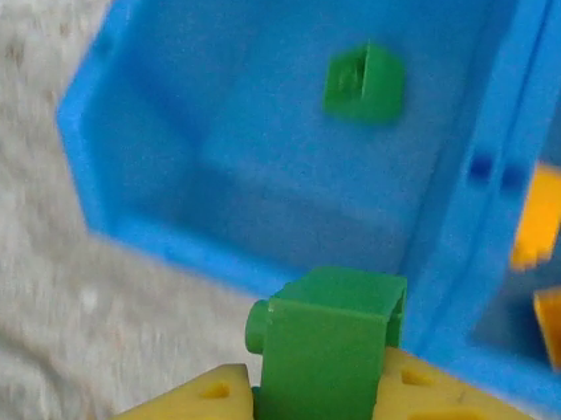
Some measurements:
the lone green brick at [362, 82] depth	26.7 centimetres
depth reading for the spot at pixel [452, 115]	27.8 centimetres
the held green brick at [324, 359] depth (from camera)	8.0 centimetres
viewer distance to the blue bin at [130, 100]	20.9 centimetres
the spot at pixel [452, 94] vs the spot at pixel [171, 262] depth delta	4.9 centimetres
